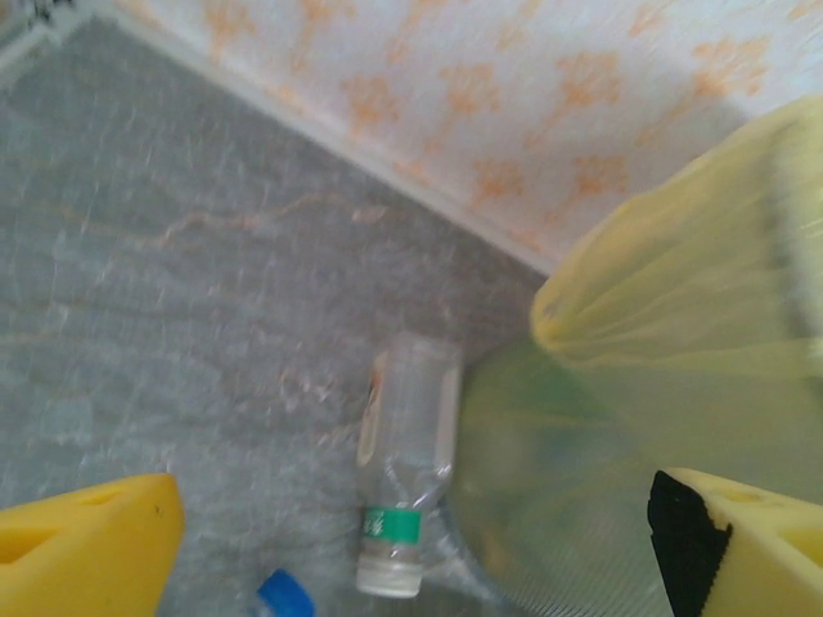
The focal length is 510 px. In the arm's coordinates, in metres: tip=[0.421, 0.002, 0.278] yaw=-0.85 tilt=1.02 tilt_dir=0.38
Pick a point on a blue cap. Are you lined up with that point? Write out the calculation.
Blue cap: pixel (283, 594)
Where the gripper would land if it went straight down: (210, 550)
Gap right in the image ≈ 0.036 m
Gap up in the image ≈ -0.023 m
Image right, in the arm's axes = (cos(yaw), sin(yaw)) = (cos(-0.85), sin(-0.85)) = (0.660, -0.751)
Image up, in the arm's axes = (-sin(yaw), cos(yaw)) = (0.751, 0.660)
Move = gap right × image right + gap up × image up = 0.036 × (0.660, -0.751) + (-0.023) × (0.751, 0.660) = (0.006, -0.042) m
New position = tip + move = (0.421, 0.002) + (0.006, -0.042) = (0.427, -0.040) m
Length of the move = √(0.006² + (-0.042)²) = 0.042 m
Lined up (within 0.02 m)? 0.042 ≥ 0.02, so no
